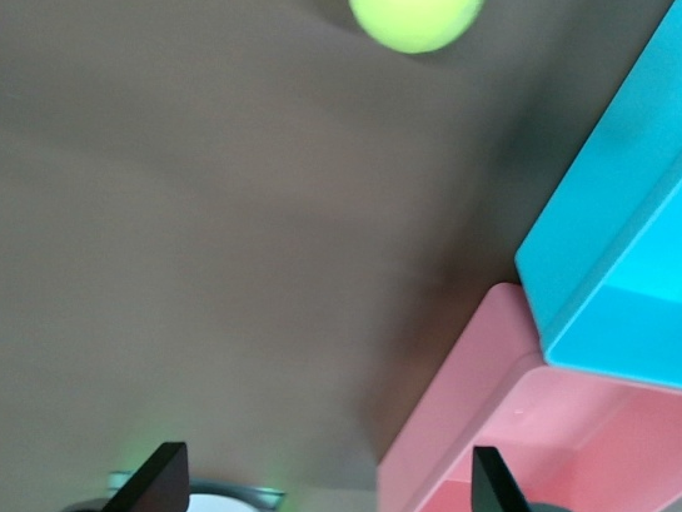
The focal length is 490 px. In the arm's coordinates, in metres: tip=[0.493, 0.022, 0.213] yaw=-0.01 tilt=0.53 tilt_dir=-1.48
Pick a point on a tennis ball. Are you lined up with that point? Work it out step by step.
Tennis ball: at (414, 15)
Going straight down, the gripper lands at: (329, 183)
Offset right in the picture ~ 0.044 m
Offset up in the picture ~ 0.110 m
Picture right, in the arm's axes = (cos(yaw), sin(yaw)) = (cos(-0.01), sin(-0.01)) = (1.000, -0.010)
Picture up, in the arm's axes = (-sin(yaw), cos(yaw)) = (0.010, 1.000)
Move = offset right * picture right + offset up * picture up = 0.044 * (1.000, -0.010) + 0.110 * (0.010, 1.000) = (0.045, 0.110) m
Goal = tip + move = (0.493, 0.022) + (0.045, 0.110) = (0.538, 0.132) m
Length of the move = sqrt(0.045**2 + 0.110**2) = 0.119 m
Lined up (within 0.02 m)? 0.119 >= 0.02, so no
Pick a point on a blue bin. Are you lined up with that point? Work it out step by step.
Blue bin: at (640, 262)
Going straight down, the gripper lands at: (329, 183)
Offset right in the picture ~ 0.252 m
Offset up in the picture ~ -0.080 m
Picture right, in the arm's axes = (cos(yaw), sin(yaw)) = (cos(-0.01), sin(-0.01)) = (1.000, -0.010)
Picture up, in the arm's axes = (-sin(yaw), cos(yaw)) = (0.010, 1.000)
Move = offset right * picture right + offset up * picture up = 0.252 * (1.000, -0.010) + (-0.080) * (0.010, 1.000) = (0.251, -0.083) m
Goal = tip + move = (0.493, 0.022) + (0.251, -0.083) = (0.744, -0.061) m
Length of the move = sqrt(0.251**2 + (-0.083)**2) = 0.264 m
Lined up (within 0.02 m)? 0.264 >= 0.02, so no
